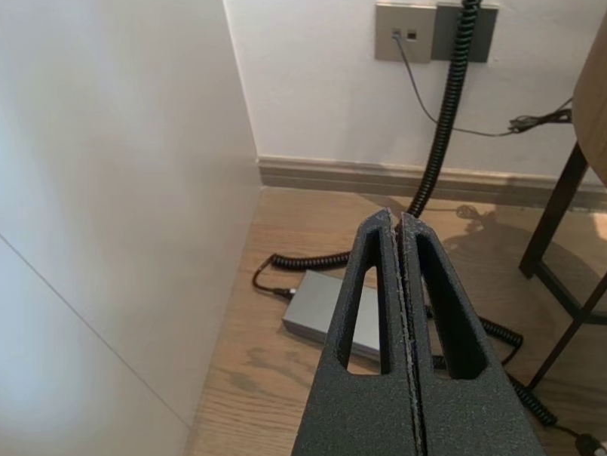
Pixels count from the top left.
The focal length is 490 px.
Depth comparison between the surface at (308, 238) and the surface at (390, 48): which is farther?
A. the surface at (390, 48) B. the surface at (308, 238)
-> B
Let me know the depth of the surface at (150, 383).
A. 308 millimetres B. 157 millimetres C. 603 millimetres
-> C
Compare the surface at (531, 260) with the surface at (28, 118): which one is closer to the camera?
A. the surface at (531, 260) B. the surface at (28, 118)
-> B
Quick one: depth of the surface at (406, 9)?
A. 359 millimetres B. 674 millimetres
-> B
So how far is the surface at (2, 390) from the surface at (150, 383)?
A. 238 millimetres B. 157 millimetres
-> A
distance camera the surface at (2, 390)
A. 826 millimetres B. 559 millimetres C. 1219 millimetres D. 379 millimetres
-> D
